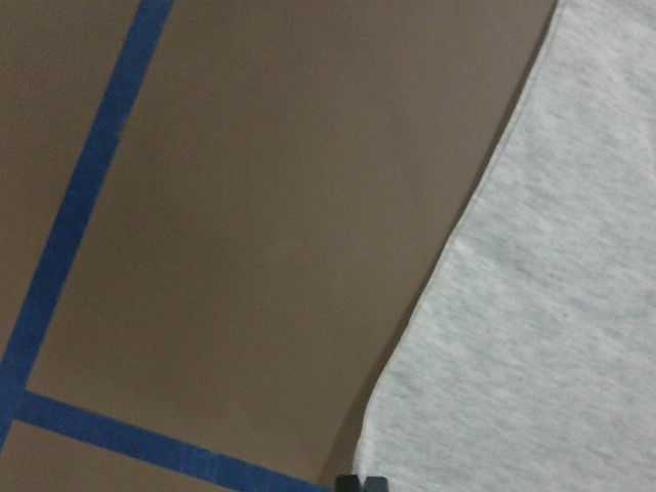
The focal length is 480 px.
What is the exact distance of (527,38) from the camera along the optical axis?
0.18 meters

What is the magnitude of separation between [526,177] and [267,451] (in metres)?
0.14

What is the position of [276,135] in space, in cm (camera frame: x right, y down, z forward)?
(-1.9, -4.1, 17.2)

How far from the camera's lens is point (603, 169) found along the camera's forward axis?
186mm

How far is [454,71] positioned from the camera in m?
0.18

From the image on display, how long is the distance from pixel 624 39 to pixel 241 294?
179 millimetres

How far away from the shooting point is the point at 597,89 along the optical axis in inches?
7.31

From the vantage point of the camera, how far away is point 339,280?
0.576ft

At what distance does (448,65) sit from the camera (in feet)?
0.59

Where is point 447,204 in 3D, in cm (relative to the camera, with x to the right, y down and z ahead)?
(4.5, -1.7, 18.0)

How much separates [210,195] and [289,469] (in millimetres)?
103

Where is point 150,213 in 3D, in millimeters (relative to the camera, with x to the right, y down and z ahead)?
(-63, -12, 167)

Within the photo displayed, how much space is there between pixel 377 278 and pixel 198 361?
7.1cm

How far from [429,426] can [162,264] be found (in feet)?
0.38

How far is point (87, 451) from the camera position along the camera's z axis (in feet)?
0.54

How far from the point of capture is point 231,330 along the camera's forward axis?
17.1cm

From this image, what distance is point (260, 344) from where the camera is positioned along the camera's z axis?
17.2 cm

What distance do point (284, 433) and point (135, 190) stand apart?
0.333ft
